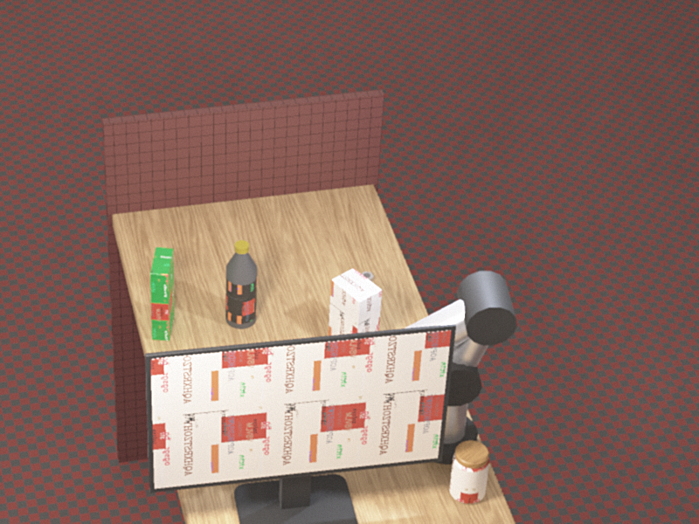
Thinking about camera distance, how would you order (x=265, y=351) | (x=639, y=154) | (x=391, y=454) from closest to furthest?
(x=265, y=351) → (x=391, y=454) → (x=639, y=154)

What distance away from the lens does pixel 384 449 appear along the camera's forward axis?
3.580 m

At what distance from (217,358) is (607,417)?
193.0cm

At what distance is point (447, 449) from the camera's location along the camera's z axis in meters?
3.754

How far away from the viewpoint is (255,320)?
4068mm

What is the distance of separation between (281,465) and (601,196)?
2.458m

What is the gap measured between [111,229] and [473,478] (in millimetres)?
1160

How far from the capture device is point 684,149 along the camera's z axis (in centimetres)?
598.4

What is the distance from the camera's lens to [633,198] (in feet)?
18.955

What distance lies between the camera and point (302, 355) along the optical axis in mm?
3387

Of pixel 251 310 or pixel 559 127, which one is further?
pixel 559 127

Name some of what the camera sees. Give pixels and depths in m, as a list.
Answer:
- bottle (241, 288): 3.980 m

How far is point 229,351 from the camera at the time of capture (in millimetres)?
3349

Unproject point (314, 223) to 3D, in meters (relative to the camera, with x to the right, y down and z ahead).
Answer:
(-0.080, -0.088, 4.339)

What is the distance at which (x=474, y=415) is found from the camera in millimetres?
5024

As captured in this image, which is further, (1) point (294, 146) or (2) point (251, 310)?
(1) point (294, 146)

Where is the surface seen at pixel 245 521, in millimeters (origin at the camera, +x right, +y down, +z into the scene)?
(-195, 489, 3617)

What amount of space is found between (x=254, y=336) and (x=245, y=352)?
2.225 feet
